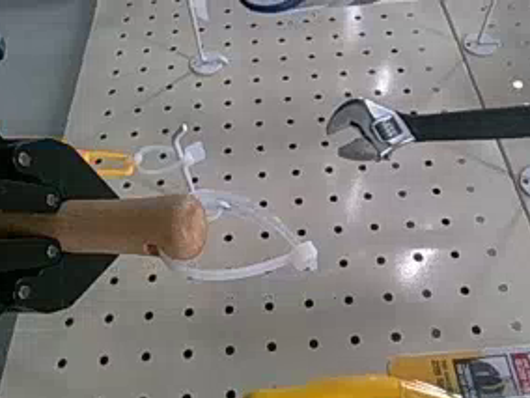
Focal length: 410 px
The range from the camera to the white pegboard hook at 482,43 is 422 millimeters.
